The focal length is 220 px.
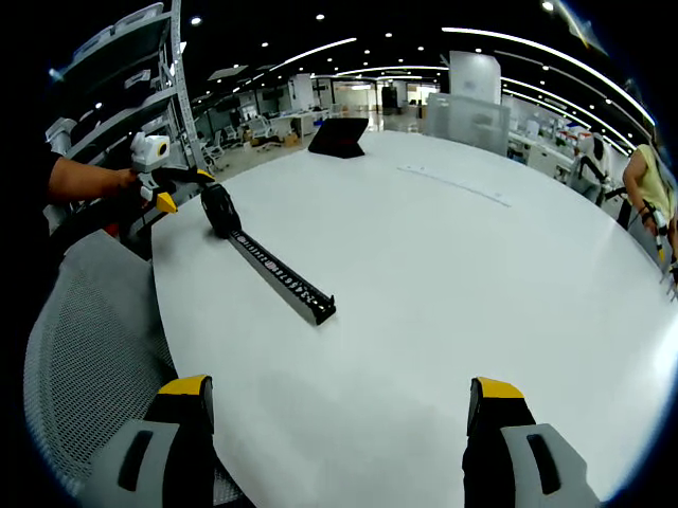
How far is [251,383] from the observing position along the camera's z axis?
0.547 ft

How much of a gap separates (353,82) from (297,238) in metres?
6.48

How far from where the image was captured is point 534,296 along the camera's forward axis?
0.647ft

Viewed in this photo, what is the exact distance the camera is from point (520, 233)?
0.28m

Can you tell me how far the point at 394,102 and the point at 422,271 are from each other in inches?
249.29

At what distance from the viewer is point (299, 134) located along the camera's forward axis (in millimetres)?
3711

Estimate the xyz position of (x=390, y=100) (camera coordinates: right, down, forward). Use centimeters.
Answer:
(126.5, -446.7, 460.7)

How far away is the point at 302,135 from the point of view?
3.66m

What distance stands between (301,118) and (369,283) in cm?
428.3

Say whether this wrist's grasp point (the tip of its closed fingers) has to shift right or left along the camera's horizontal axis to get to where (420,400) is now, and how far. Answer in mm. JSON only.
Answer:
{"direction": "right", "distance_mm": 57}

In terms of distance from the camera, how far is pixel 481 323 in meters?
0.19

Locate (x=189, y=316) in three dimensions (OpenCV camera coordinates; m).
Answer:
(-0.190, 0.060, 0.227)

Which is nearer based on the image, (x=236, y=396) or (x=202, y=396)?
(x=202, y=396)

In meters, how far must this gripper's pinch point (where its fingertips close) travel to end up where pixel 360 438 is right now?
0.06

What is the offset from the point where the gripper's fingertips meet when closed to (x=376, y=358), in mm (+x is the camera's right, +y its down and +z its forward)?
(25, 14, 53)

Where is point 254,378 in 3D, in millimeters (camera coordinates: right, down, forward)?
(-77, 97, 171)

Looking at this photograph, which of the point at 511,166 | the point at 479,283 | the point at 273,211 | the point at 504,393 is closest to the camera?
the point at 504,393

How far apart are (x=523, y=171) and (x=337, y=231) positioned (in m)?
0.71

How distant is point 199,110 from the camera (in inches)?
140.91

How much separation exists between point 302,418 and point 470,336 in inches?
6.51

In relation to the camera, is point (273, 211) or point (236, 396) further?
point (273, 211)

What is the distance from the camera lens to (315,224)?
1.100ft

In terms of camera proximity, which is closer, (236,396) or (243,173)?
(236,396)

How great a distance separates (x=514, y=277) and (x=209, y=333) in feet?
1.21

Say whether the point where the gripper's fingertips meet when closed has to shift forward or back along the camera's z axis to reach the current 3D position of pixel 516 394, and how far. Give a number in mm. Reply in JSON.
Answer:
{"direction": "back", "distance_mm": 56}

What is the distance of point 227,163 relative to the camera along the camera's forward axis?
11.038 feet

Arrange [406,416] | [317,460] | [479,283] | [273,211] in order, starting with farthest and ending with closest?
[273,211] → [479,283] → [406,416] → [317,460]
